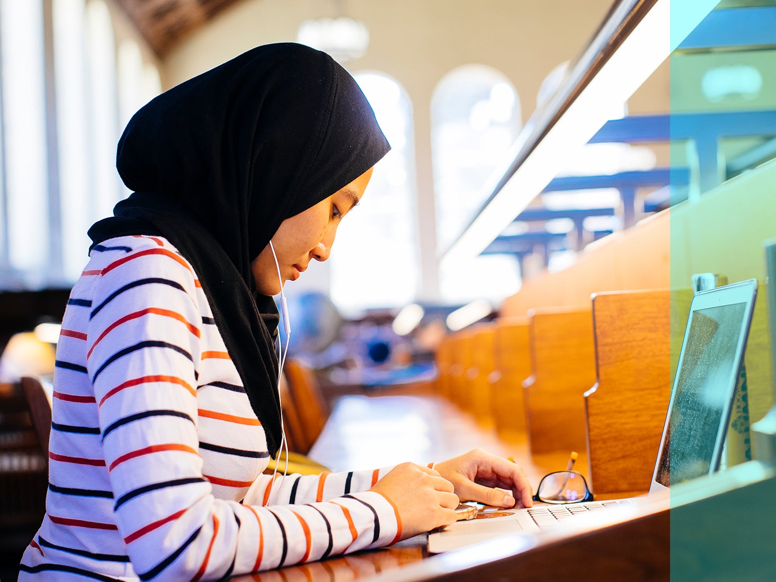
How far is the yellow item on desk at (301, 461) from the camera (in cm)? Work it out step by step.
Endpoints: (264, 470), (330, 471)
Physical size ~ 14.4 cm
Size in the image = sqrt((330 - 264)**2 + (471 - 470)**2) = 66 px
Focal length ~ 700 px
Depth = focal length * physical size / size in the image = 700 * 14.4 / 66 = 152.7 cm
